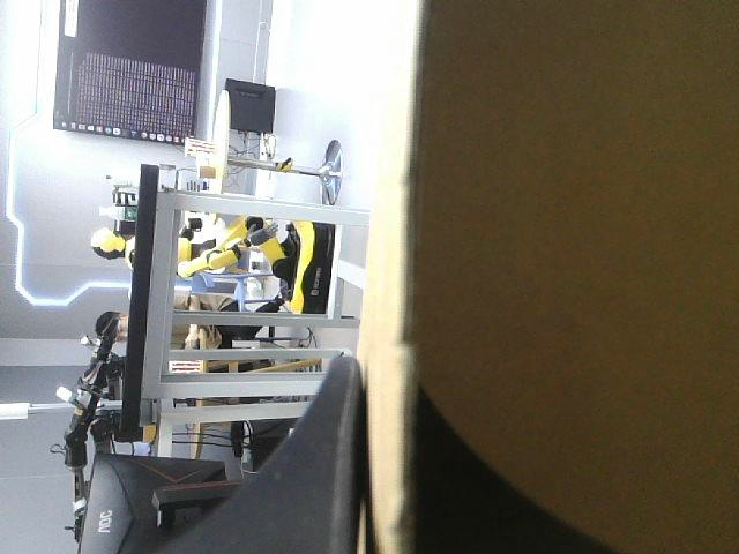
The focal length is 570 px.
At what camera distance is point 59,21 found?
12.626ft

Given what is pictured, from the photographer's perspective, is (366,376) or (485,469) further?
(366,376)

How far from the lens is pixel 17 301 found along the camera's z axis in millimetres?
3977

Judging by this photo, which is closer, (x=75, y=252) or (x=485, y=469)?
(x=485, y=469)

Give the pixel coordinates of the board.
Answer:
[577,231]

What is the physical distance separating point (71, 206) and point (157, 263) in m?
3.293

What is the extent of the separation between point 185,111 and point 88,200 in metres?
0.922

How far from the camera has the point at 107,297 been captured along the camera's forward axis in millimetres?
4137

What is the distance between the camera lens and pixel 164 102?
4.115 m

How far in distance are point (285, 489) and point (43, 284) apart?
452.6 centimetres

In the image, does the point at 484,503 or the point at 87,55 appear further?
the point at 87,55

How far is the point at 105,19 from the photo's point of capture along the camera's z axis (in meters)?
3.939

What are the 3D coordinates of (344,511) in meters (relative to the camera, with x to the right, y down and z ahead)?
(-0.002, 0.030, 0.066)

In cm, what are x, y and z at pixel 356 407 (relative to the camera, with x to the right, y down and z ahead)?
(-0.1, 2.6, 9.5)

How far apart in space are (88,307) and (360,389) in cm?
448.5

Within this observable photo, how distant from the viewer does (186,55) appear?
412.7 cm

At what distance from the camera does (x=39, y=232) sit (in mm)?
3958

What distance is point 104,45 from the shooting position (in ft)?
12.980
